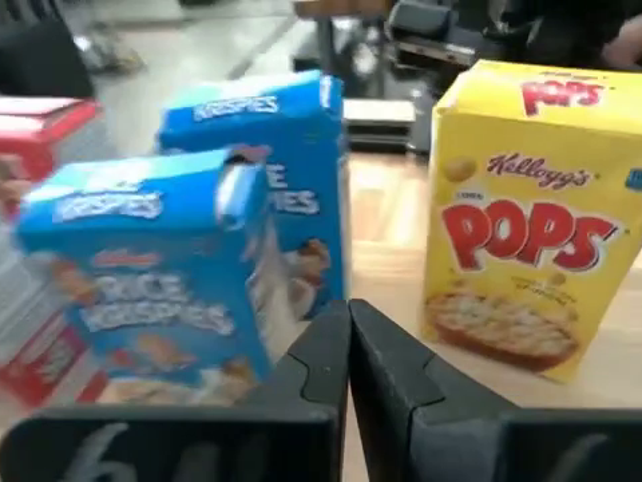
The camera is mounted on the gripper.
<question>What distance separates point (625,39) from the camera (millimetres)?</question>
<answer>228 millimetres.</answer>
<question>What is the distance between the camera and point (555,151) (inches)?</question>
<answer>5.5 inches.</answer>
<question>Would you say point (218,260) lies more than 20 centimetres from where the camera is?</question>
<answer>Nope.</answer>
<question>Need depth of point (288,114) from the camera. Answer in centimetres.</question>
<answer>16.6 centimetres.</answer>
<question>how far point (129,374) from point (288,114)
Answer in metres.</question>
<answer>0.116 metres.</answer>
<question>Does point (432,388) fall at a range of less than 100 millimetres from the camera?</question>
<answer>Yep.</answer>
